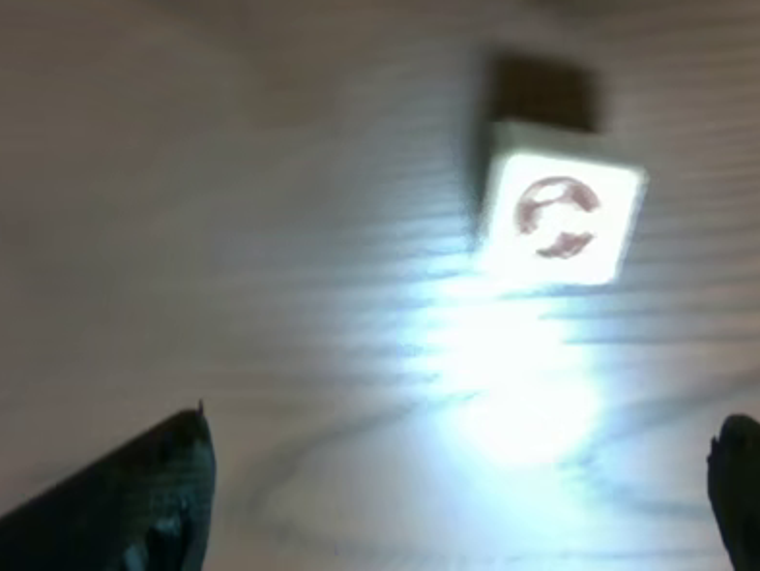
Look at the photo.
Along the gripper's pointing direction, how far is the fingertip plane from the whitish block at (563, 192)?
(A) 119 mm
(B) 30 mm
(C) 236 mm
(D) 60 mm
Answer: D
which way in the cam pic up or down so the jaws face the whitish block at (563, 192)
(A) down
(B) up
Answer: B
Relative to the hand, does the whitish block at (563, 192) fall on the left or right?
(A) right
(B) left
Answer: A
